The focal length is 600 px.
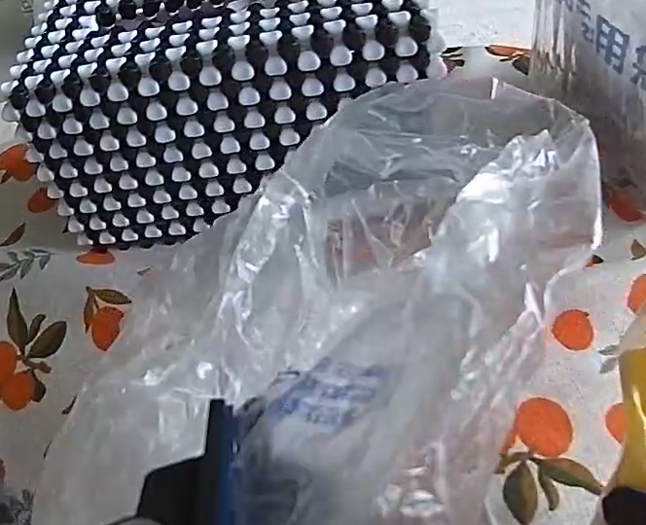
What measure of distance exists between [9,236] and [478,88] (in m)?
0.275

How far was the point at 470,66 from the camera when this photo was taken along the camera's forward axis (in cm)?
35.8

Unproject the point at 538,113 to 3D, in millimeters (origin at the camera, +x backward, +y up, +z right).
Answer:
(-147, 39, 57)

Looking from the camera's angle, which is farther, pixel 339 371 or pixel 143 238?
pixel 143 238

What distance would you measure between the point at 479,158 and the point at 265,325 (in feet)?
0.217

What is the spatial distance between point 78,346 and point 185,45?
0.148m

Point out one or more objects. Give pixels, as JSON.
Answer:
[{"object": "crumpled clear plastic bag", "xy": [391, 301]}]

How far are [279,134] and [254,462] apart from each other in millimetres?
176

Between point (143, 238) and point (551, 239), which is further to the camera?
point (143, 238)

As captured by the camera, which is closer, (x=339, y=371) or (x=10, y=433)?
(x=339, y=371)

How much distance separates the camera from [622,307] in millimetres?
254

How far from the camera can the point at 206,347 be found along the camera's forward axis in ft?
0.421

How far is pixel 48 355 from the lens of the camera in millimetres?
264

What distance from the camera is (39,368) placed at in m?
0.260

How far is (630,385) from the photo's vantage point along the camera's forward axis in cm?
16.4

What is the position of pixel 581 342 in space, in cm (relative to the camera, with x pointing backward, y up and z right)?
(-24.6, -3.4, 11.5)

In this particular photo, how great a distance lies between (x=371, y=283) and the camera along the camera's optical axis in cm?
12.6

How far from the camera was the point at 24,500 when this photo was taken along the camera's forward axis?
0.220 m
